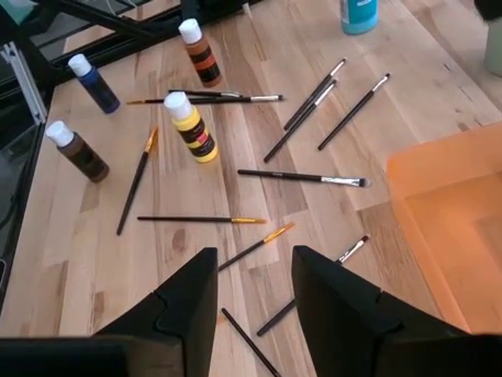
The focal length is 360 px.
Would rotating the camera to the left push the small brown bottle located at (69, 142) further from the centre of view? no
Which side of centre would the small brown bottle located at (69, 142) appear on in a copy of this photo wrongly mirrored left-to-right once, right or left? right
